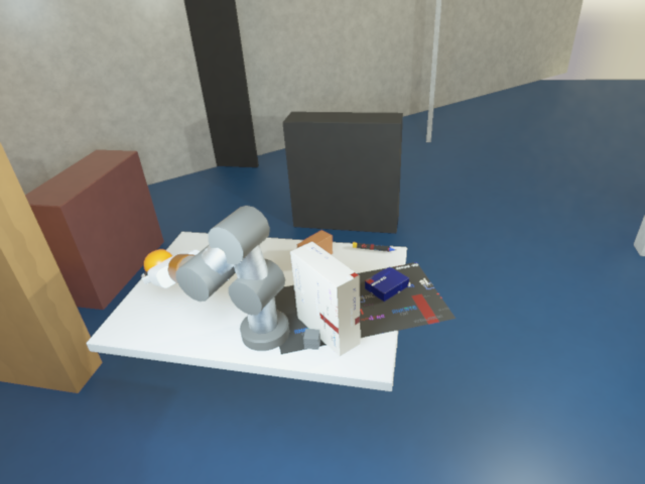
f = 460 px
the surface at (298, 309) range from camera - 112 centimetres
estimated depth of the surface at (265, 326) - 104 centimetres
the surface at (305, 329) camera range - 106 centimetres
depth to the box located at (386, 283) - 119 centimetres
